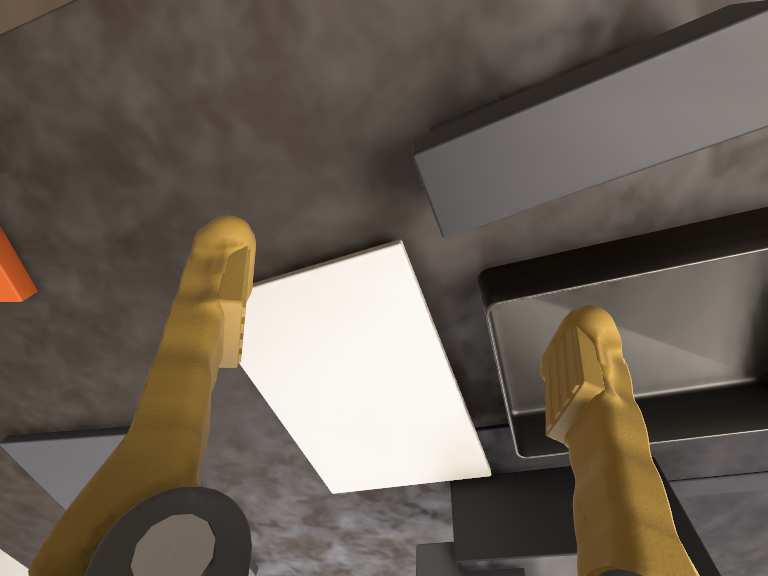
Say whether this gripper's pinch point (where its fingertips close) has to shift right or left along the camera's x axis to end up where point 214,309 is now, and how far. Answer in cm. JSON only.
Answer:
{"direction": "left", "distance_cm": 4.7}

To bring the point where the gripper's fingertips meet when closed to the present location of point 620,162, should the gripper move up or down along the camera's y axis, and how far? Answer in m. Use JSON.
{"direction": "up", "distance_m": 0.070}

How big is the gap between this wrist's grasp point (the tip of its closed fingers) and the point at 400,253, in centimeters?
18.4

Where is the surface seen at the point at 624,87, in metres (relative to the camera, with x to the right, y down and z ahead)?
(0.118, -0.098, 0.198)

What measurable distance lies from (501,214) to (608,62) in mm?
94

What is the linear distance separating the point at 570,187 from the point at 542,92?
53 mm

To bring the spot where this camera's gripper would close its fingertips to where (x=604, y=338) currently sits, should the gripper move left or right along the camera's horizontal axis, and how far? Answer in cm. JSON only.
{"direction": "right", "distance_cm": 5.8}

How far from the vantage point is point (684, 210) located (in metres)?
0.300

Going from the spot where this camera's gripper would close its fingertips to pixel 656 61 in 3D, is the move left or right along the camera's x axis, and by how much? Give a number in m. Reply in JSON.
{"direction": "right", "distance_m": 0.121}

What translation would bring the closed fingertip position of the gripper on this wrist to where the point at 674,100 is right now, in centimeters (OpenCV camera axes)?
(13.5, -9.5, 6.3)

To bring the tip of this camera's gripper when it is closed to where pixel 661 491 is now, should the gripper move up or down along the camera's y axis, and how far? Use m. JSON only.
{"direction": "down", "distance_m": 0.037}

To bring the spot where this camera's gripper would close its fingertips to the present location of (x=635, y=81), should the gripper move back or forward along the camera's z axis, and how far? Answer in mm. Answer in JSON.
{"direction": "forward", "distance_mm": 60}

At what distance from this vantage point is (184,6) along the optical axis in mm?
259

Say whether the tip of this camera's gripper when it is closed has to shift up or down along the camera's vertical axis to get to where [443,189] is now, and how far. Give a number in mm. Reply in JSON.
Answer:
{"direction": "up", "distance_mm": 59}

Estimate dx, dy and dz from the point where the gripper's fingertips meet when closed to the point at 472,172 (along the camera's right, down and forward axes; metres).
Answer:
(0.041, -0.067, 0.089)

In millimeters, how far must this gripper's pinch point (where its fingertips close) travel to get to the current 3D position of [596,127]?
151

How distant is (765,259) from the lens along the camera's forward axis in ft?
1.019

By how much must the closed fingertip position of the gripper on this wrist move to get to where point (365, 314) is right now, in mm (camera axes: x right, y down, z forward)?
(-24, 20, 217)

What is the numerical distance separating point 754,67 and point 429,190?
16.1 centimetres

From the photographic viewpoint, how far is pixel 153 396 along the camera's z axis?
0.069m
